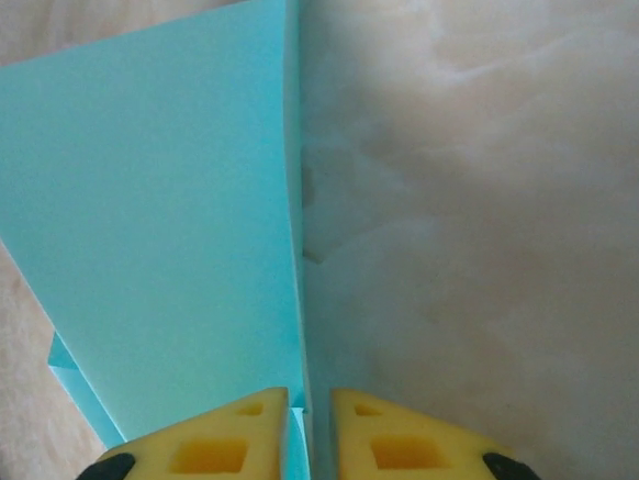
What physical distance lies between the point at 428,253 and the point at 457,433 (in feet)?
0.12

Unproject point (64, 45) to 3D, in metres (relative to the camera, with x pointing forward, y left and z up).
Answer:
(0.205, 0.124, 0.094)

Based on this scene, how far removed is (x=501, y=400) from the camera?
83mm

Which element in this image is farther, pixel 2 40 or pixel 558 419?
pixel 2 40

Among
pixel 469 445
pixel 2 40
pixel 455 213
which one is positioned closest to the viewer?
pixel 469 445

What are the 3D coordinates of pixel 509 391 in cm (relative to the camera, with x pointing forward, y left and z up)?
(8.2, -3.6, -2.9)

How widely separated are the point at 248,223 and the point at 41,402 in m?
0.26

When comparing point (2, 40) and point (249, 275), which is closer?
point (249, 275)

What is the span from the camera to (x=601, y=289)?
72 millimetres

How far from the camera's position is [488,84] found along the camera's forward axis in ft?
0.27

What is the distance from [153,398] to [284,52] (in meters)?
0.11

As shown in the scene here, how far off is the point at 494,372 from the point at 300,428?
48 mm

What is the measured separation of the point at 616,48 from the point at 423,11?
3.6cm

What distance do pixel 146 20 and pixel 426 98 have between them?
11.9 cm

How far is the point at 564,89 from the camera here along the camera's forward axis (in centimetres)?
7.3

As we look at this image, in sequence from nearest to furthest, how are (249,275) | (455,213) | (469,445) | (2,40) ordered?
(469,445), (455,213), (249,275), (2,40)

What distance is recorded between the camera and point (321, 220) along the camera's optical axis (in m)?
0.11

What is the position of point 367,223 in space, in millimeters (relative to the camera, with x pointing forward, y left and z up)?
(100, -11, 4)

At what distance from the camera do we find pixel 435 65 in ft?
0.28

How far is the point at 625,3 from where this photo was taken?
0.07 meters

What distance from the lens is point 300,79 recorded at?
4.32 inches

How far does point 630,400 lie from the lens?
7.0cm

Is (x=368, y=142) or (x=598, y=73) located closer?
(x=598, y=73)
